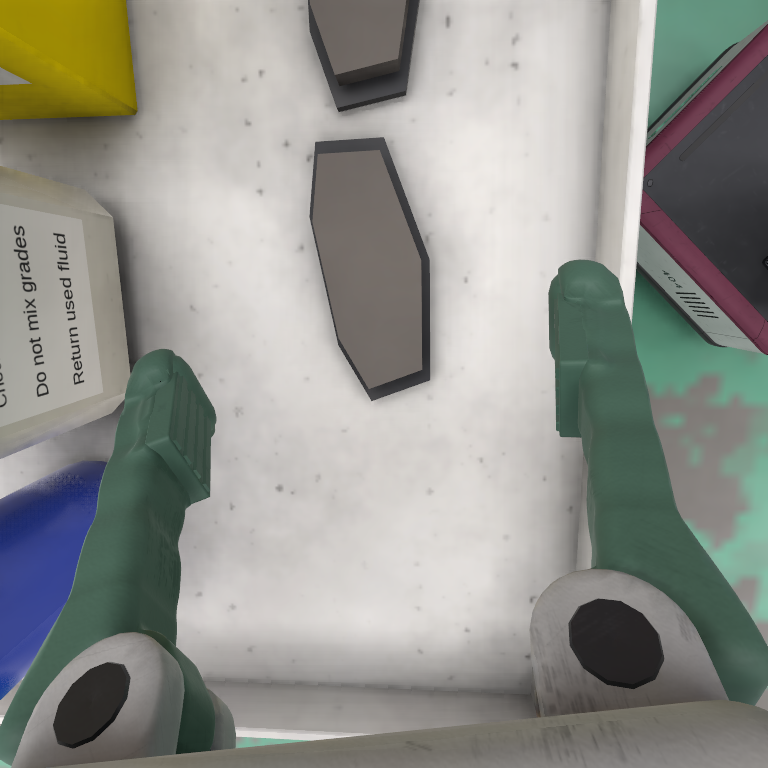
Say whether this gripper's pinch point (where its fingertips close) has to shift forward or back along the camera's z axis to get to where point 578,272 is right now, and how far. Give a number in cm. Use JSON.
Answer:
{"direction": "back", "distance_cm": 2.4}

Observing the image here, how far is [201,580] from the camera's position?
0.263 m

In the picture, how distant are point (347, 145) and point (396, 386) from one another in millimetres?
110

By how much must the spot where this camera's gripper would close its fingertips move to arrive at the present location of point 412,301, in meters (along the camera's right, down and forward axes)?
(0.017, -0.026, 0.070)

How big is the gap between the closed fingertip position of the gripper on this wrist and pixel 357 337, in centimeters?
7.6

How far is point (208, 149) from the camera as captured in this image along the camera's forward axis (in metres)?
0.214

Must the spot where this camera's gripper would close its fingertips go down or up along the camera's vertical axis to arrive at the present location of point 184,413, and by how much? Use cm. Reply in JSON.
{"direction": "down", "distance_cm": 1.8}

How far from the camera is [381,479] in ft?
0.791

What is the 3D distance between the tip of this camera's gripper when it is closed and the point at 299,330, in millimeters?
101

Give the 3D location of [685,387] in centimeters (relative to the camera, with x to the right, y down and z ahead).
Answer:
(66.8, 0.8, 102.9)

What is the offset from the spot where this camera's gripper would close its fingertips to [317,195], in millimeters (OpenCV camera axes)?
(-24, -71, 64)

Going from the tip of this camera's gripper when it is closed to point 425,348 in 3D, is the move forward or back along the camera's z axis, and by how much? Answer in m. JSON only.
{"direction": "forward", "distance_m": 0.085}

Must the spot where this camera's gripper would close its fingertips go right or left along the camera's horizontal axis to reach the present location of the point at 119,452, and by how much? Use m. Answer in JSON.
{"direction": "left", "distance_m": 0.056}

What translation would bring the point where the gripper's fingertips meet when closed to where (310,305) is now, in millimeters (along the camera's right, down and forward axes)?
(-31, -28, 90)

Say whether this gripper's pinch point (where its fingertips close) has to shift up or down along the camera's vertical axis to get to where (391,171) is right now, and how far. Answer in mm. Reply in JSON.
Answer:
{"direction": "up", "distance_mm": 83}

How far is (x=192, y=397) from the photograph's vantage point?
0.130 m

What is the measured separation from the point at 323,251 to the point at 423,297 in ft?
0.163

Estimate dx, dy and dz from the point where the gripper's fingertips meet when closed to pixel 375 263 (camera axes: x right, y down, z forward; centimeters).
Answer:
(0.1, -4.2, 6.8)

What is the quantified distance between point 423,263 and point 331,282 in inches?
1.69

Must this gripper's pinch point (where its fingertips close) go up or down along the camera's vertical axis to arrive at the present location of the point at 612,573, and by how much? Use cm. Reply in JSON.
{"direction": "down", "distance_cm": 3.4}
